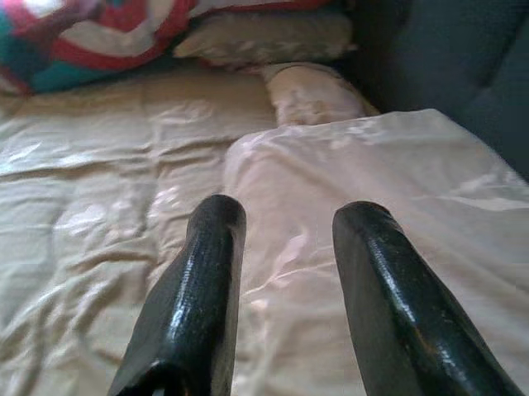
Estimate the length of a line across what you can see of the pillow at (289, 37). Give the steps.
True size ≈ 40.9 cm
Opposite edges: (184, 41), (351, 35)
Apparent size = √((351 - 184)² + (41 - 35)²) = 167 px
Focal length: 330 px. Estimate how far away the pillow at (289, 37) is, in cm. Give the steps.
Depth = focal length × true size / apparent size = 330 × 40.9 / 167 = 80.8 cm
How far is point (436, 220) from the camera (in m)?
0.367
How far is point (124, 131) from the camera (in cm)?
69.3
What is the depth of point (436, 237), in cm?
34.8
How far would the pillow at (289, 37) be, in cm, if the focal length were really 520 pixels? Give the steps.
Depth = focal length × true size / apparent size = 520 × 40.9 / 167 = 127.4 cm
